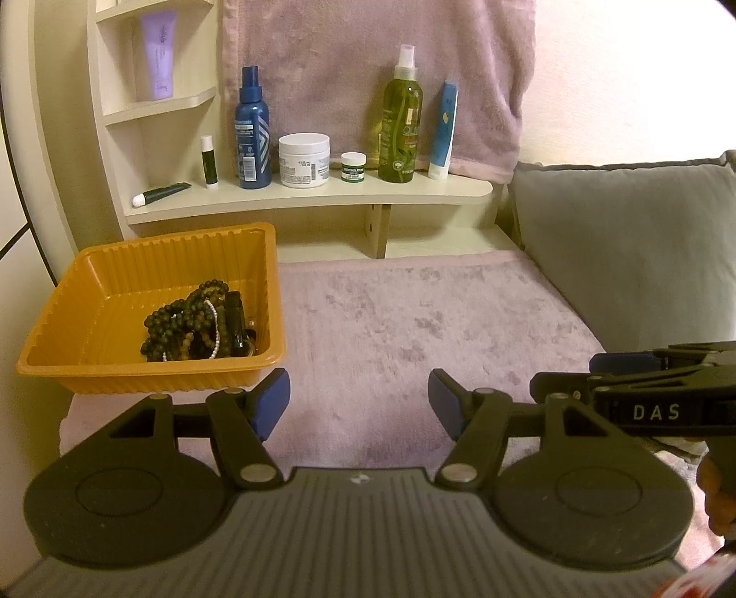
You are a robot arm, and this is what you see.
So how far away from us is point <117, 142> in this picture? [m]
Approximately 0.301 m.
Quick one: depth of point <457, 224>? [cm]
It's 55.4 cm away.
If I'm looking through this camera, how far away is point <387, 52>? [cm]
35.2 cm or so.
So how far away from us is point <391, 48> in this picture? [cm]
34.8 cm, roughly.
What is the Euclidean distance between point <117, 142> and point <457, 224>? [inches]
20.4 in or so.
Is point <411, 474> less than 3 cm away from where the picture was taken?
No
